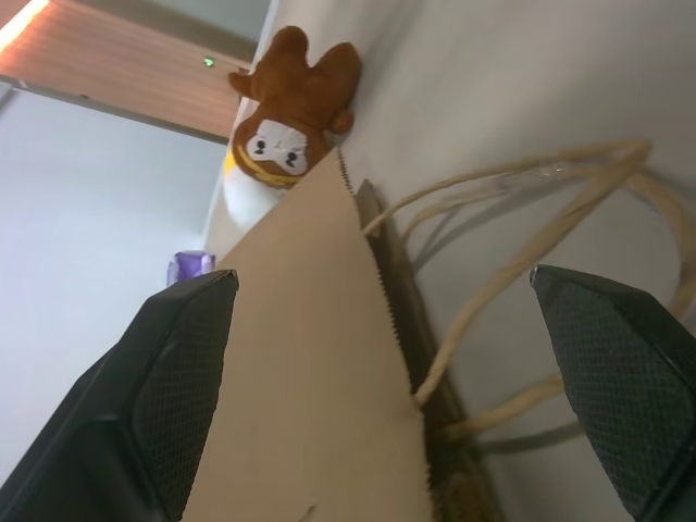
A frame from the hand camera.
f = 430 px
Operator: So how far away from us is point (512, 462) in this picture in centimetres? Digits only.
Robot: 11.3
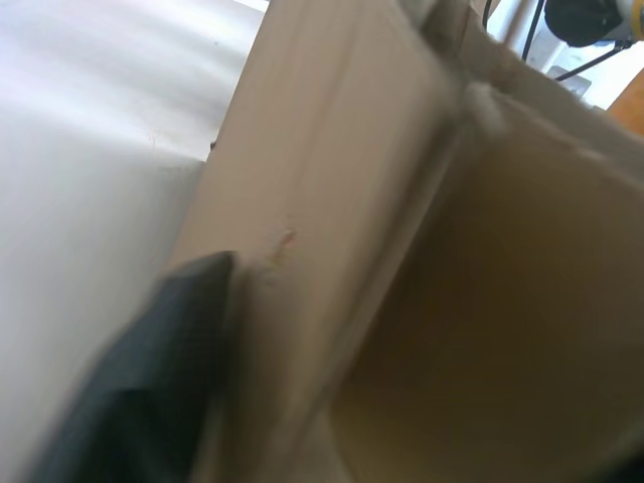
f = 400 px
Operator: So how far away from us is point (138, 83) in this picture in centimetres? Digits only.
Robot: 28.8
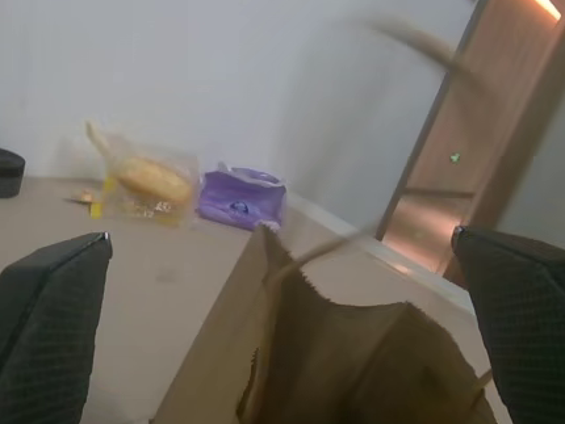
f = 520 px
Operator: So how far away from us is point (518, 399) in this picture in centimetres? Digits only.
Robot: 8.4
